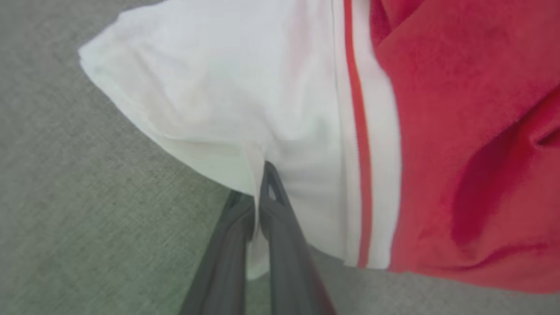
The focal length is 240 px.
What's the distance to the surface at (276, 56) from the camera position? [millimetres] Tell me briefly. In this image, the depth of the surface at (276, 56) is roughly 106 mm.
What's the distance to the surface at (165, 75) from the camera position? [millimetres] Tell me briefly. In this image, the depth of the surface at (165, 75) is roughly 101 mm.
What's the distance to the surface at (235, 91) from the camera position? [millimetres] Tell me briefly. In this image, the depth of the surface at (235, 91) is roughly 102 mm.
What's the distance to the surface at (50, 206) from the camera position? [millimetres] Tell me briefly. In this image, the depth of the surface at (50, 206) is roughly 95 mm.
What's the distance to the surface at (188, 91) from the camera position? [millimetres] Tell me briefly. In this image, the depth of the surface at (188, 91) is roughly 101 mm.
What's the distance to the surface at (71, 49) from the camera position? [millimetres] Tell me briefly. In this image, the depth of the surface at (71, 49) is roughly 102 mm.
